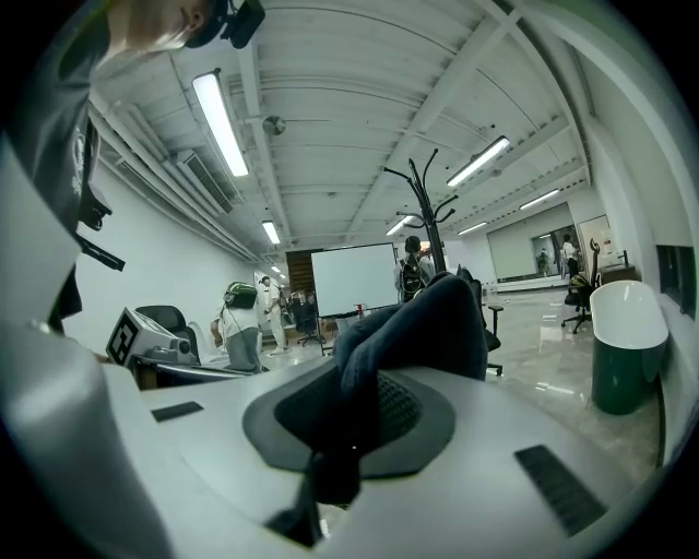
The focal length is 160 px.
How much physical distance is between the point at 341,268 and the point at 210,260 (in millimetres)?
2825

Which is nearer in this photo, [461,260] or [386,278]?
[386,278]

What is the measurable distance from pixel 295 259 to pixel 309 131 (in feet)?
11.911

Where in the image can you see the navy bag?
(422, 328)

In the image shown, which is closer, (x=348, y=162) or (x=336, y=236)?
(x=348, y=162)

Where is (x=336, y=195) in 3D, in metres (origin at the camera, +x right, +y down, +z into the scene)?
(-0.269, -1.528, 3.012)

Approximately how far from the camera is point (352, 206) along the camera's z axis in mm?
3514

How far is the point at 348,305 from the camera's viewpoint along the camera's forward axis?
2.237 metres

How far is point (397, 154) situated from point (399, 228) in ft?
8.689

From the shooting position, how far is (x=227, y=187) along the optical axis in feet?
6.749

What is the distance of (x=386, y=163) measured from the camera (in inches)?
88.49

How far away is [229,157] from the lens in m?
1.265

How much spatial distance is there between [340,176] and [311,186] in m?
0.523

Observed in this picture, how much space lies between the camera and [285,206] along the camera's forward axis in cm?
308.3

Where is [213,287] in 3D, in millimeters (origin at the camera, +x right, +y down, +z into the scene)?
(-2830, 269, 2825)

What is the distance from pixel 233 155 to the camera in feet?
4.126

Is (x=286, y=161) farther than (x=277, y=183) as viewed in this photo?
No

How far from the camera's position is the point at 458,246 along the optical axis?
16.088 feet
